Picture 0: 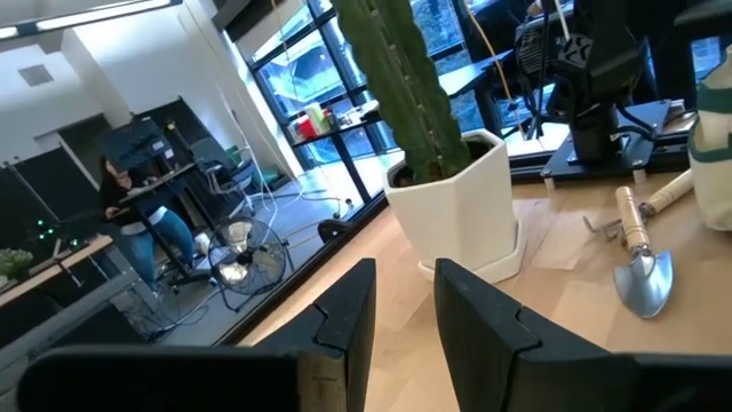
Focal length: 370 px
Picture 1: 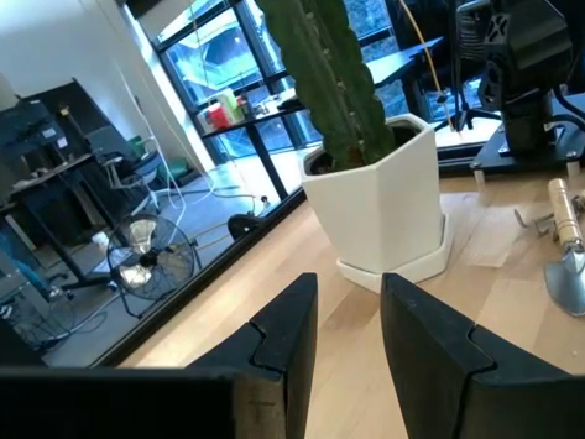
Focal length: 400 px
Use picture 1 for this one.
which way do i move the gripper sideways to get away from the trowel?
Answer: left
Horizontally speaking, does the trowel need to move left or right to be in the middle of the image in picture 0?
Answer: left
